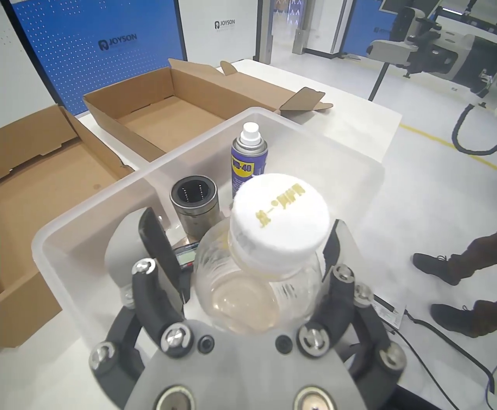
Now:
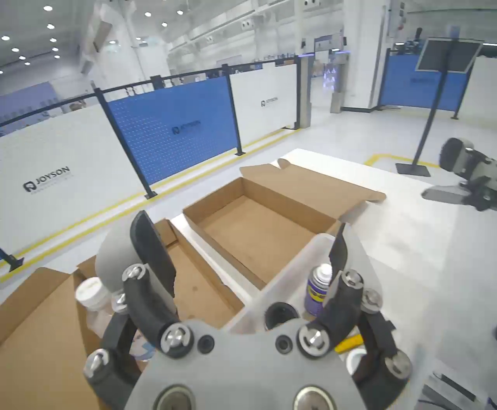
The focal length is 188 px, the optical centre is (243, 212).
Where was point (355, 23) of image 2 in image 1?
out of view
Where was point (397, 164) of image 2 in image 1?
hidden
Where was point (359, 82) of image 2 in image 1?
[324, 21]
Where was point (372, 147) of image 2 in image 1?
hidden
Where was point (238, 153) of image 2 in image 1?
hidden
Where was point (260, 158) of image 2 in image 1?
hidden
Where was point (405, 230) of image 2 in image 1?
[346, 136]
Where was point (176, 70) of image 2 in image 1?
out of view
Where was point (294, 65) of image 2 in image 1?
out of view
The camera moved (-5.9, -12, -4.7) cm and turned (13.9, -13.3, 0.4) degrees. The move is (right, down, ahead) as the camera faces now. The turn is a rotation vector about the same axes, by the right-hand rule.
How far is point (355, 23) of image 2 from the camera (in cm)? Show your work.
Match in image 1: out of view, so can't triangulate
Depth ≈ 313.2 cm
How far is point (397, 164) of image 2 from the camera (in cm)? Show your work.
Match in image 1: hidden, so can't triangulate
Depth ≈ 209.7 cm
